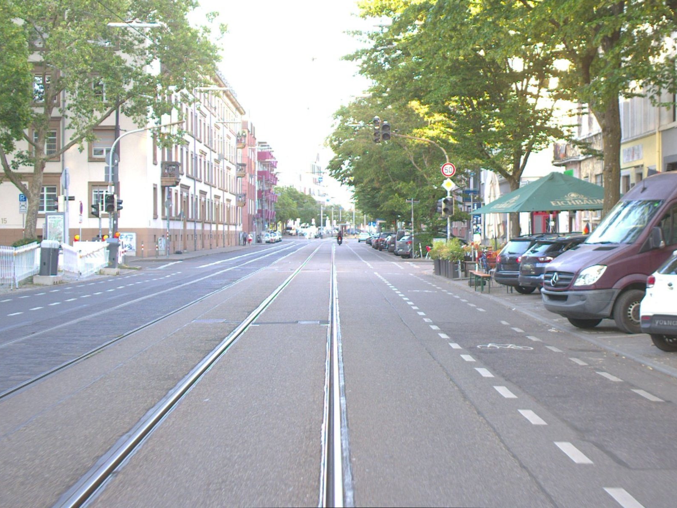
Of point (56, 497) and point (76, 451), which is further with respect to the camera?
point (76, 451)

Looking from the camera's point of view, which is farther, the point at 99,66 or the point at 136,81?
the point at 136,81

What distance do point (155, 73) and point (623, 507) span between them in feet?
230

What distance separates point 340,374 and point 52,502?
771cm

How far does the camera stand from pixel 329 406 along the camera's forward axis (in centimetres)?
1271

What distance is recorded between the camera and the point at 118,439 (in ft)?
35.2

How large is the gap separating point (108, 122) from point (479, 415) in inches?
2678

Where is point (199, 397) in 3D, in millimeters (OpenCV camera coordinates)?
(-1276, 1306, 13323)

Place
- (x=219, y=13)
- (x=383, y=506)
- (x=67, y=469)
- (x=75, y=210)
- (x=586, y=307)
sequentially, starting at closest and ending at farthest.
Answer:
(x=383, y=506) < (x=67, y=469) < (x=586, y=307) < (x=75, y=210) < (x=219, y=13)

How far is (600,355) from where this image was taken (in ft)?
64.3

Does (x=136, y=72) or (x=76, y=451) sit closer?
(x=76, y=451)

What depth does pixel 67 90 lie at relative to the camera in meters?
78.3

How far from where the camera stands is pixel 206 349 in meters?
18.9

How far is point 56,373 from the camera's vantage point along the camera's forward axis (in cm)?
1597

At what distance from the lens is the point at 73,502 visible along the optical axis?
27.5 ft

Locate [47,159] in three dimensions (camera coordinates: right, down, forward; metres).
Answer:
(-15.45, -4.99, 77.18)

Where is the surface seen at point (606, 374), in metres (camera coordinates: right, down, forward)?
(3.09, 1.37, 16.65)

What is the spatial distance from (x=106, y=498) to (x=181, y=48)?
2855 inches

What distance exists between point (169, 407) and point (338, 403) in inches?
59.2

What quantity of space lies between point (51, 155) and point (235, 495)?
72198mm

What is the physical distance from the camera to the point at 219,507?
820cm

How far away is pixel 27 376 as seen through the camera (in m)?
15.6

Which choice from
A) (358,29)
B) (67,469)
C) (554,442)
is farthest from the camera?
(358,29)
